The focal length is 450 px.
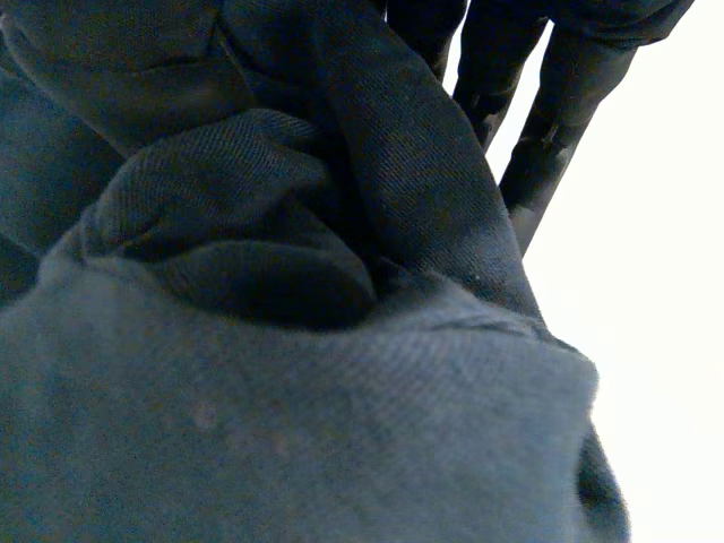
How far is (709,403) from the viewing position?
0.492 m
